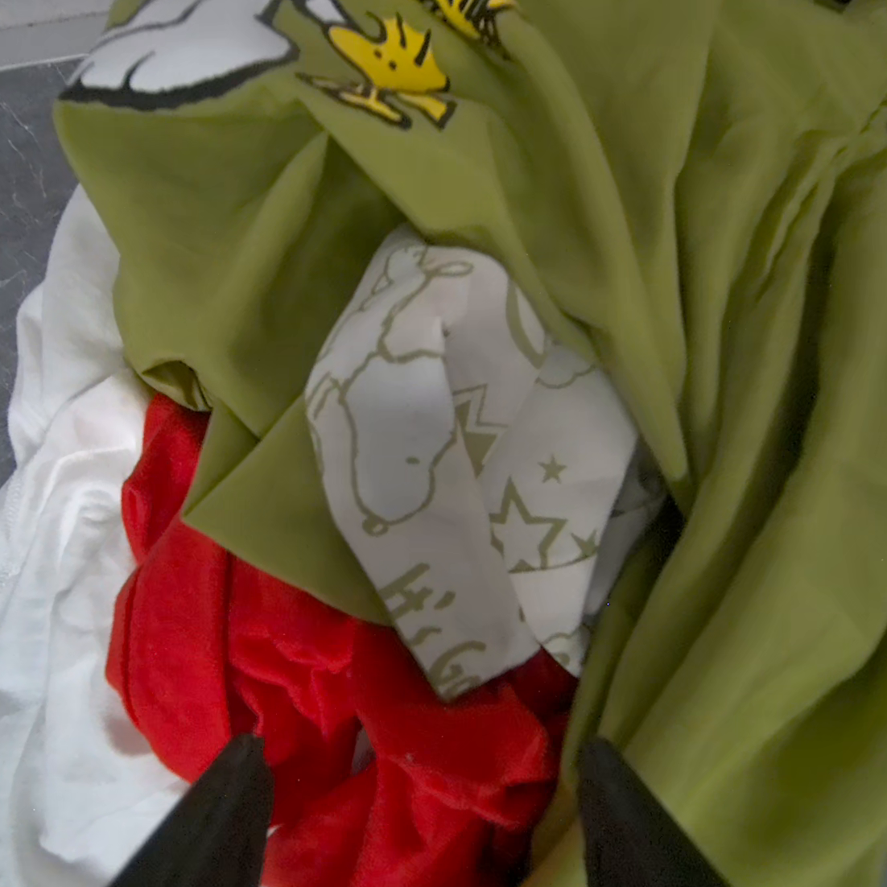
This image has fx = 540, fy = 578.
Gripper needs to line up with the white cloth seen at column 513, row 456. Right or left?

Right

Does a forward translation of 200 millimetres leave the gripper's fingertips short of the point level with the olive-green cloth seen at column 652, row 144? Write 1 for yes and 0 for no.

0

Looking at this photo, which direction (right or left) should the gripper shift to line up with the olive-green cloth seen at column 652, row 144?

Right

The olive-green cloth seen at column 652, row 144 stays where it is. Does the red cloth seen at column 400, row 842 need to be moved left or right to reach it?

Right

